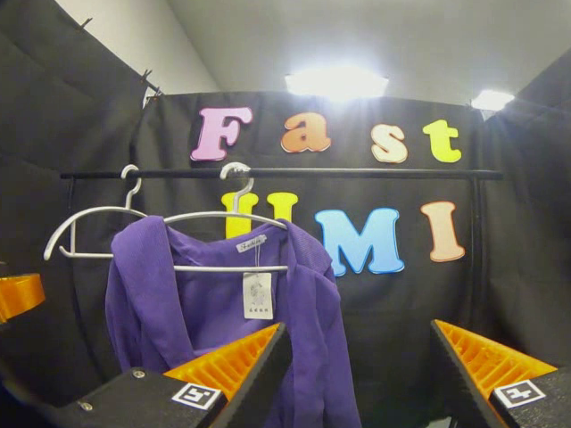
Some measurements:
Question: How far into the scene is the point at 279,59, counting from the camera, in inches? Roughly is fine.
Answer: I'd estimate 109 inches.

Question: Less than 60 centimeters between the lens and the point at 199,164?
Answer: No.

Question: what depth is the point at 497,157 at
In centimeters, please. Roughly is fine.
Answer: It's roughly 104 centimeters from the lens.

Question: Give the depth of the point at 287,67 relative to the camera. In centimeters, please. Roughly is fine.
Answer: Roughly 291 centimeters.

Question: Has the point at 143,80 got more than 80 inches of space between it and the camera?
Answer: No.

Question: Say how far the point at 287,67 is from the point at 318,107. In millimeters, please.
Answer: About 2072 millimeters apart.

